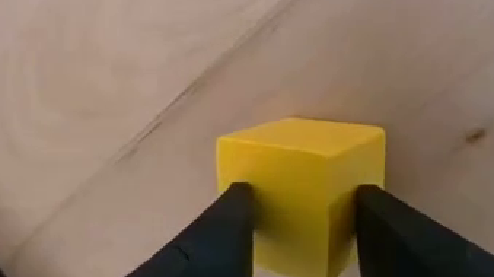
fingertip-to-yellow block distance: 2.1 cm
